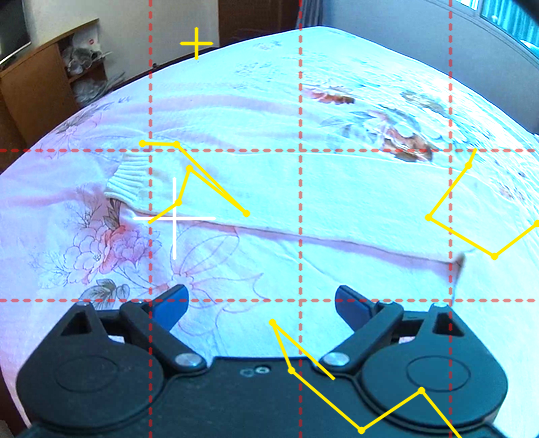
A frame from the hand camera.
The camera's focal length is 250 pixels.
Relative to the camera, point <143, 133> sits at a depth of 30.8 cm.
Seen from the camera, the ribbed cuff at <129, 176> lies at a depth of 25.8 cm.
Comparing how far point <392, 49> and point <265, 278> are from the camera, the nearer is point <265, 278>.
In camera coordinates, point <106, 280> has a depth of 18.7 cm.
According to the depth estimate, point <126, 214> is 23.0 cm from the camera.
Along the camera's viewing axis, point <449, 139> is 33.8 cm out.
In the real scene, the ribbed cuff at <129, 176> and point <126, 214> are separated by 5.7 cm, point to point.
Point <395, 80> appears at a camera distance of 49.8 cm.
